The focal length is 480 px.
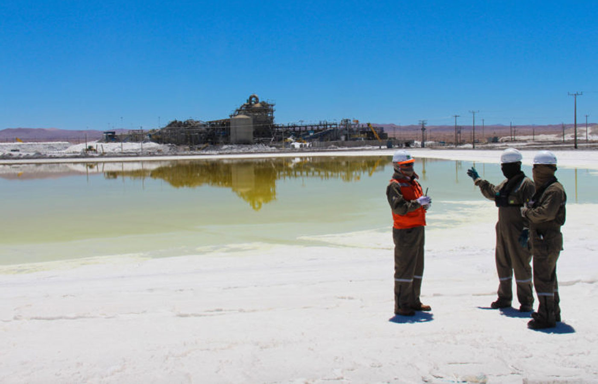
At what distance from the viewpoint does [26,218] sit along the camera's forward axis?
12797 mm

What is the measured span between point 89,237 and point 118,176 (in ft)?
65.8

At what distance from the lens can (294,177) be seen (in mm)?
25344

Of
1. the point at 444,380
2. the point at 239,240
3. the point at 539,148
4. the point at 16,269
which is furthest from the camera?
the point at 539,148

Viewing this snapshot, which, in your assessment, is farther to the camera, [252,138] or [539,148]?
[252,138]

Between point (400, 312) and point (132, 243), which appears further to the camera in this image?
point (132, 243)

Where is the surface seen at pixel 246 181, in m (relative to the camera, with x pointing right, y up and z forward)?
(-2.55, 0.49, 23.08)

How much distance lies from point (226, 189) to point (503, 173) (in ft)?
52.3

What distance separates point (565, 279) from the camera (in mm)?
5359

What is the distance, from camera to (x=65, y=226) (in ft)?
37.4

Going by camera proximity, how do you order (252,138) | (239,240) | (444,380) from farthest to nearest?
(252,138) → (239,240) → (444,380)

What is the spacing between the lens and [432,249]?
7.40 meters

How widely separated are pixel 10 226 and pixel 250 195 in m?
7.65

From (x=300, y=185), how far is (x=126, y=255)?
1288 cm

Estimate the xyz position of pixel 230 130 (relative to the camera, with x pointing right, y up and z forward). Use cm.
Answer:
(-1152, 1031, 7962)

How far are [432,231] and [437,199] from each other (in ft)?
17.7

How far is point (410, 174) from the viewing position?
451 cm

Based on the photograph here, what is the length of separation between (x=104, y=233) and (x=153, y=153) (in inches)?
2389

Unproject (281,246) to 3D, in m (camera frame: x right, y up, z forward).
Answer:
(-0.31, -0.95, 8.34)

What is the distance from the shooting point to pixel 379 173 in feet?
88.5

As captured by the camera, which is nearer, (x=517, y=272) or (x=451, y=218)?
(x=517, y=272)

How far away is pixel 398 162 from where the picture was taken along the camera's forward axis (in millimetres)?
4434

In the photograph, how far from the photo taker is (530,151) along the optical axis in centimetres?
4319
